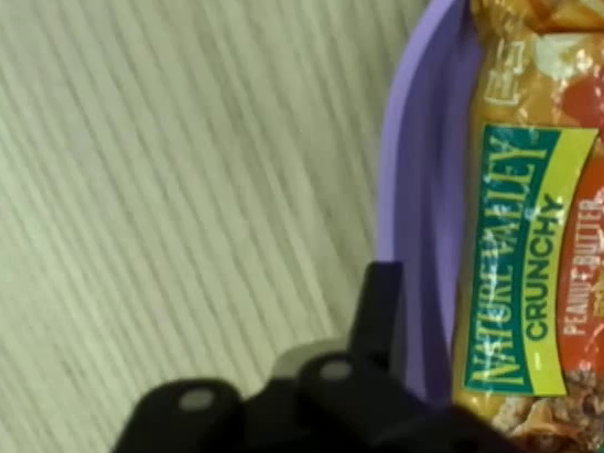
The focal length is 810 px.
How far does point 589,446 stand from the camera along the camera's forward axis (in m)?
0.197

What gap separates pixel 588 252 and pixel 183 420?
103 mm

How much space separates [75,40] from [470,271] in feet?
0.339

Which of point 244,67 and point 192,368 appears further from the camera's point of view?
point 192,368

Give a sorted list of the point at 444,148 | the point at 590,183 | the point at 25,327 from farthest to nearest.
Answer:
the point at 25,327, the point at 444,148, the point at 590,183

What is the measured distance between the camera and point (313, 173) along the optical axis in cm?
20.4

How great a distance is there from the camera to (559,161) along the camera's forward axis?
0.552 ft

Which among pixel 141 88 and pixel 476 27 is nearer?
pixel 476 27

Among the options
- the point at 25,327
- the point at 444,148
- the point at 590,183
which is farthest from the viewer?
the point at 25,327

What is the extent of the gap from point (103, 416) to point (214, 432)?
13.0 centimetres

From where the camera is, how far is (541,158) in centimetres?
16.8

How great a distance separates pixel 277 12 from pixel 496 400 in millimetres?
105

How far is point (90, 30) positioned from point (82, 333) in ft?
0.251

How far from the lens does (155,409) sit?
0.372 feet

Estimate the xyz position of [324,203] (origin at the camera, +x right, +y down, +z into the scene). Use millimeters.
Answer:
(6, -6, 207)

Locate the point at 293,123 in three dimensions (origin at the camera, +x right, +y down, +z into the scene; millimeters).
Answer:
(-2, -25, 200)

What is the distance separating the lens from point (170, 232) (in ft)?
0.689

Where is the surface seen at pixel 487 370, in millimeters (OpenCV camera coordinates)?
(44, 34, 187)

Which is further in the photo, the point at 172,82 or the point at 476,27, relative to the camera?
the point at 172,82

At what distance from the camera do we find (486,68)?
0.562ft

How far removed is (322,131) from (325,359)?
0.298ft

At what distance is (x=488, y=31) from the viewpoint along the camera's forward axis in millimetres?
170

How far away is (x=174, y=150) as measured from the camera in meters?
0.203
